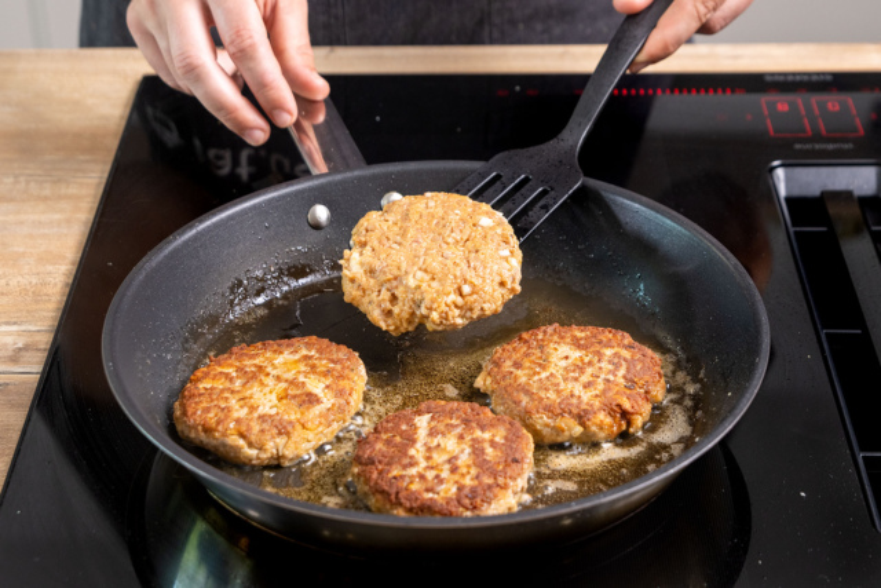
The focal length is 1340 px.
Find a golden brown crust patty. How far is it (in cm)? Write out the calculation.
Location: (271, 400)
Opposite edges: (175, 424), (366, 375)
Size in pixels = sqrt((366 - 175)^2 + (424 - 375)^2) = 197 px
Real size: about 8.7 cm
Depth = focal length * real size / size in pixels = 1340 * 8.7 / 197 = 59.2 cm
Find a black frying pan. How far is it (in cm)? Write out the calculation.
Location: (302, 260)
Opposite edges: (103, 332), (764, 332)
Size in pixels = 764 - 103 = 661 px
Real size: about 32.2 cm
Depth = focal length * real size / size in pixels = 1340 * 32.2 / 661 = 65.3 cm
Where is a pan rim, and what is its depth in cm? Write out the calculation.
Location: (432, 525)
Opposite edges: (108, 376), (763, 371)
Size in pixels = sqrt((763 - 108)^2 + (376 - 371)^2) = 655 px
Real size: about 24.5 cm
Depth = focal length * real size / size in pixels = 1340 * 24.5 / 655 = 50.1 cm
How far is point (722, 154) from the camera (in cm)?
78.3
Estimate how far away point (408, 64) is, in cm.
86.1
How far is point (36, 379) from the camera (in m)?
0.624
